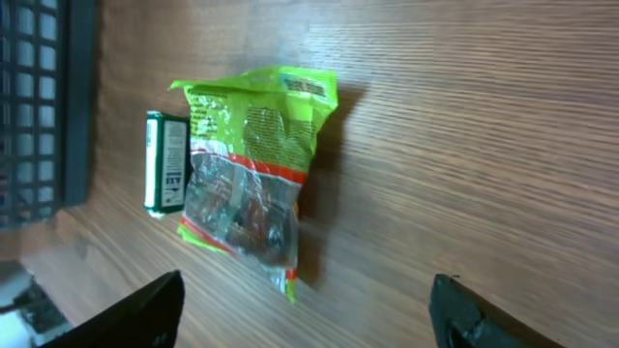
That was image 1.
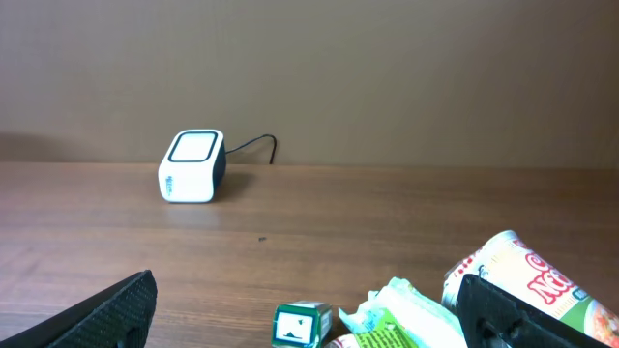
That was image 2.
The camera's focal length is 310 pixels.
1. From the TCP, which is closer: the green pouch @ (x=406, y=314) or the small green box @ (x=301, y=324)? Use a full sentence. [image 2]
Considering the green pouch @ (x=406, y=314) and the small green box @ (x=301, y=324), the one nearest the gripper tips turns out to be the small green box.
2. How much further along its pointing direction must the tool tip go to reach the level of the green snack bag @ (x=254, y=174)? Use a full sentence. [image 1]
The forward distance from the fingertips along the approach axis to the green snack bag @ (x=254, y=174) is 140mm.
